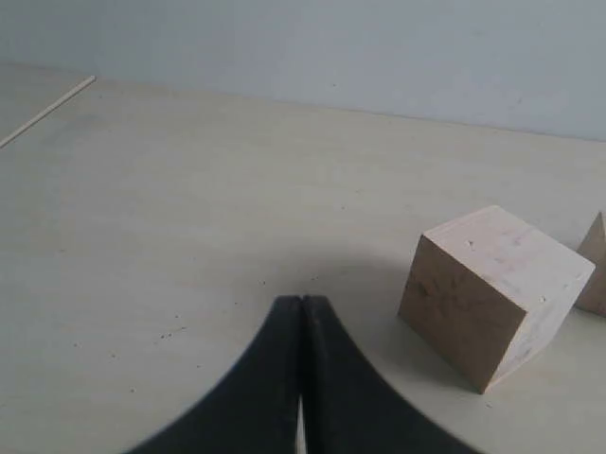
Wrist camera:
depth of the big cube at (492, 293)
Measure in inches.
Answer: 10.3 inches
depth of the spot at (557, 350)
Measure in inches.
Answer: 13.1 inches
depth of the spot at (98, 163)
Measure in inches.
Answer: 19.9 inches
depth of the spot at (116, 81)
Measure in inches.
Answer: 27.1 inches
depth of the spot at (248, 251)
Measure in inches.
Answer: 15.8 inches
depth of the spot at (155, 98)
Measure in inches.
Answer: 25.6 inches
